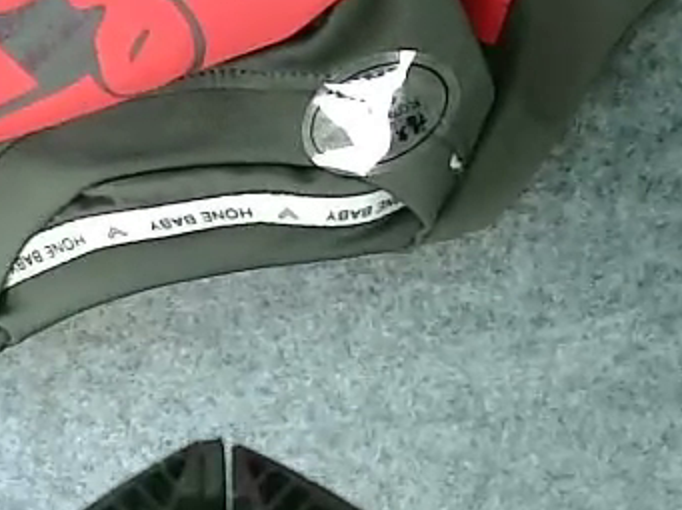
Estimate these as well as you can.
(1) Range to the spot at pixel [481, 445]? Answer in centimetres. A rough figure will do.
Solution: 25 cm.
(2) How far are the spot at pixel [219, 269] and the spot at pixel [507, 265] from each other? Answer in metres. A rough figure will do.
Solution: 0.08 m.
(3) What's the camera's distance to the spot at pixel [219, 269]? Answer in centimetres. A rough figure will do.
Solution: 23 cm.
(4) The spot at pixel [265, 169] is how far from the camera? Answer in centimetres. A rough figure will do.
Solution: 22 cm.
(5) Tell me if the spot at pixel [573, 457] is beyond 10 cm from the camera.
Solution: Yes.
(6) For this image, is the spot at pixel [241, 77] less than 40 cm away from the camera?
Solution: Yes.
